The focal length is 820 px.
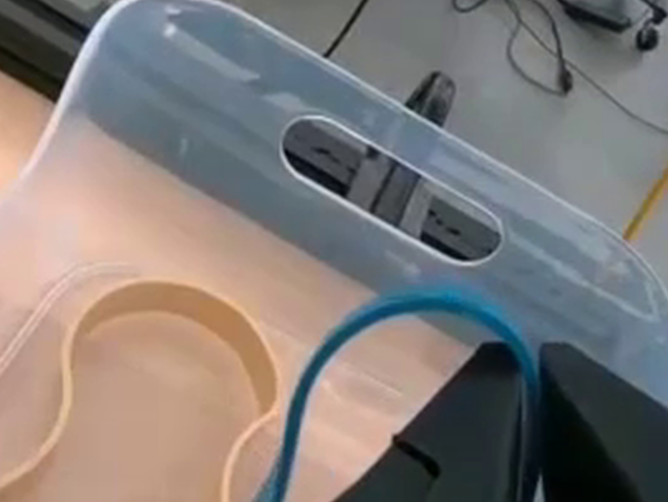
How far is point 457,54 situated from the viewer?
193.2 centimetres

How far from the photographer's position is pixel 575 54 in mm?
2183

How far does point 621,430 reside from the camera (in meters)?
0.08

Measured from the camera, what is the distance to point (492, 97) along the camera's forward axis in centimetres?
188.7

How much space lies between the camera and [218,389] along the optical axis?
21.2 centimetres

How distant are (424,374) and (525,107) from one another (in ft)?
5.84

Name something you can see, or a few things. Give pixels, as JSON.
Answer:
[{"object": "thin blue rubber band", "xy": [354, 354]}]

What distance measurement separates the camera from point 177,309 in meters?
0.22

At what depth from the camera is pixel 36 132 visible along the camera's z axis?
0.24 meters

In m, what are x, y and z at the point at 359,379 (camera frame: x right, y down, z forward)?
(0.008, 0.036, 0.231)

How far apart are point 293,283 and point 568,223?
0.270 feet

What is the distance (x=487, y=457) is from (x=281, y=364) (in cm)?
15.6

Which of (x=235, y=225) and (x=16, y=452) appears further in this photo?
(x=235, y=225)

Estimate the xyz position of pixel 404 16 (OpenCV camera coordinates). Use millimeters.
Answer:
(171, -558, 1926)

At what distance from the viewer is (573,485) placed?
0.278 ft

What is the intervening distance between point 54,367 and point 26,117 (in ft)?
0.25

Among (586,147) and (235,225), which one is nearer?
(235,225)

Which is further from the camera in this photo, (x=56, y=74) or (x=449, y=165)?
(x=56, y=74)
